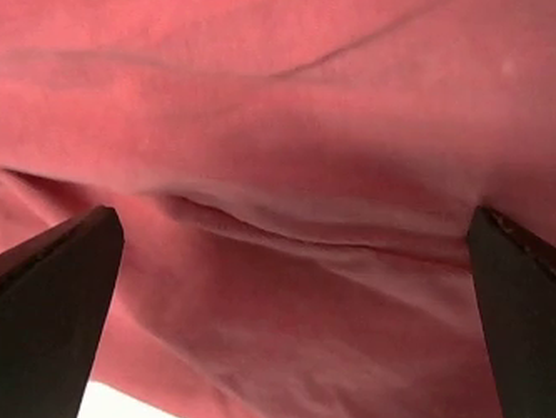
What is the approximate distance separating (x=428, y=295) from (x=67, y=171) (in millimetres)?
92

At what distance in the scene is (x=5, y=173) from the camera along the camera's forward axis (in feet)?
0.59

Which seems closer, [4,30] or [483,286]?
[483,286]

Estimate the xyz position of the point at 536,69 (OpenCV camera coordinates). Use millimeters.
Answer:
(47, -25, 113)

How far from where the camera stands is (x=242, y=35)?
13.3 centimetres

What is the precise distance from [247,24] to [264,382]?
87 mm

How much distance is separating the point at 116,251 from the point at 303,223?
0.04 m

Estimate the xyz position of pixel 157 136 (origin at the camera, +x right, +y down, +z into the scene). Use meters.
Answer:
(-0.027, -0.017, 0.151)

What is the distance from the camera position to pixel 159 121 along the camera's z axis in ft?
0.49

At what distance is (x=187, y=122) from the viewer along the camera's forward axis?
0.15 metres

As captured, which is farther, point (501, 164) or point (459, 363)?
point (459, 363)

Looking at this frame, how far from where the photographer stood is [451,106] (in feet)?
0.40

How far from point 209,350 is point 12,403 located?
0.224 feet

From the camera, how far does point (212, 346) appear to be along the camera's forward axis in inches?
6.59

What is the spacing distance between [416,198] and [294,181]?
0.03 metres

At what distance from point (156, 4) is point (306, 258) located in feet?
0.22

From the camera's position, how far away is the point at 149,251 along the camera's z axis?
170 mm

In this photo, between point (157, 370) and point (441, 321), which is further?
point (157, 370)

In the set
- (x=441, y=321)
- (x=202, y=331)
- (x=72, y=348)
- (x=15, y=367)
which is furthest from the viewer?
(x=202, y=331)

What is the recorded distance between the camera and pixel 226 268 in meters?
0.16

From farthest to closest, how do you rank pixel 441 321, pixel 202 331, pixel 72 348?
1. pixel 202 331
2. pixel 441 321
3. pixel 72 348

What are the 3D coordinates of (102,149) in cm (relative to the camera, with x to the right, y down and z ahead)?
(-4.2, -1.4, 15.9)

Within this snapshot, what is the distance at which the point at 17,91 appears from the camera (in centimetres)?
16.5
